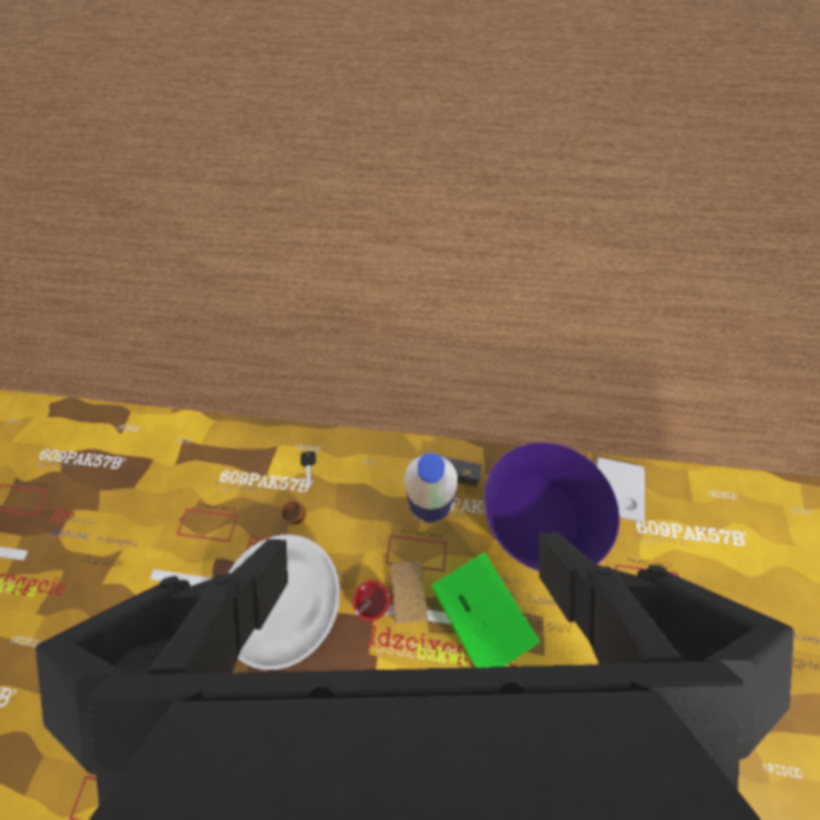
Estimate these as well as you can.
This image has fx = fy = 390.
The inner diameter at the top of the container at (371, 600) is 3.8 cm.
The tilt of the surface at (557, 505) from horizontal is 0°.
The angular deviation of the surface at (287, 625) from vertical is 81°.
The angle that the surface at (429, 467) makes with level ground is 0°.
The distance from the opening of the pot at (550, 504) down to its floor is 8.0 cm.
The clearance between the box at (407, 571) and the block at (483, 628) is 0.9 cm.
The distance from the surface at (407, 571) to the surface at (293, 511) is 18.0 cm.
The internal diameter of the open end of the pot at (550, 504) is 15.4 cm.
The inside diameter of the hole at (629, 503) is 1.9 cm.
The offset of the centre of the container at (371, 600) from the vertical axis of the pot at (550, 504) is 24.1 cm.
